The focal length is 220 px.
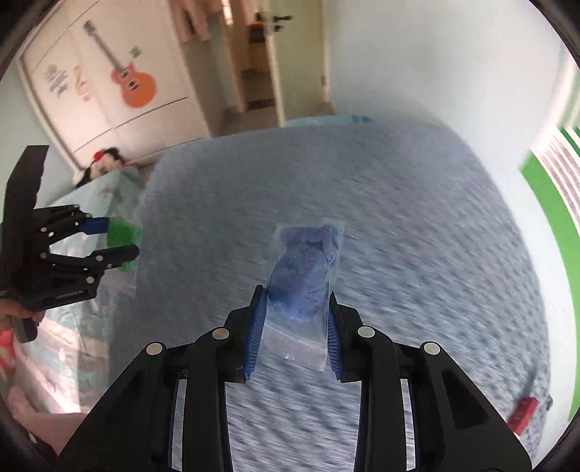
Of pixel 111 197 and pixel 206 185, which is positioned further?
pixel 111 197

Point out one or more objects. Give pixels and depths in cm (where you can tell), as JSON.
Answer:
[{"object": "doorway", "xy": [261, 62], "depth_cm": 254.3}, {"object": "box", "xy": [522, 414]}]

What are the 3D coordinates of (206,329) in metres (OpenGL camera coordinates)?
(-0.100, -0.106, -0.227)

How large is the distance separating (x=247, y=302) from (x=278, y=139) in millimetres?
300

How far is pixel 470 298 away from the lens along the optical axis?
8.31 inches

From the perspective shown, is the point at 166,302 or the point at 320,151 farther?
the point at 320,151

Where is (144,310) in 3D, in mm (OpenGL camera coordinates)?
(-202, -99, -242)

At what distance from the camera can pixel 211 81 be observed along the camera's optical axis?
1458mm

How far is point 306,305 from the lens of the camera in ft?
0.38

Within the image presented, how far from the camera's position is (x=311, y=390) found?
18.7 centimetres

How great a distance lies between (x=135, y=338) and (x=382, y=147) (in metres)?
0.50

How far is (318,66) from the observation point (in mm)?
1535

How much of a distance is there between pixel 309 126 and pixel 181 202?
282 millimetres

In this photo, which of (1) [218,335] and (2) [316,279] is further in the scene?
(2) [316,279]

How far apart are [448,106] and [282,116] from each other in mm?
1243

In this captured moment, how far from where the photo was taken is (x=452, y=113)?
392mm

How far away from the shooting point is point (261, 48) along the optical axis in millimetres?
2347

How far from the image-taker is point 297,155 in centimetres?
36.0
